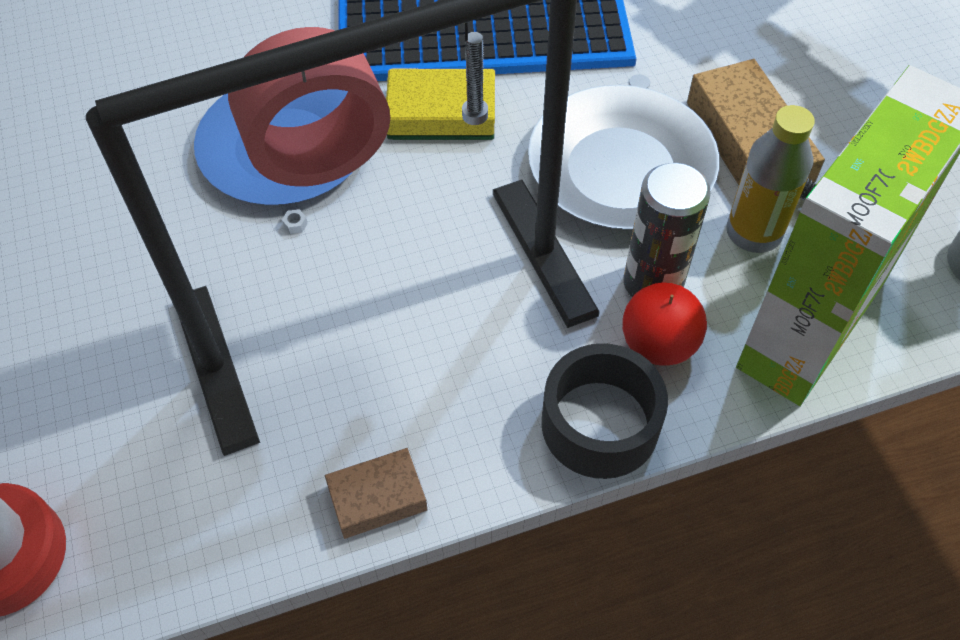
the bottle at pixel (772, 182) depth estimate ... 834 mm
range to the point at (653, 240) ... 804 mm
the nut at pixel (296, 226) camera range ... 919 mm
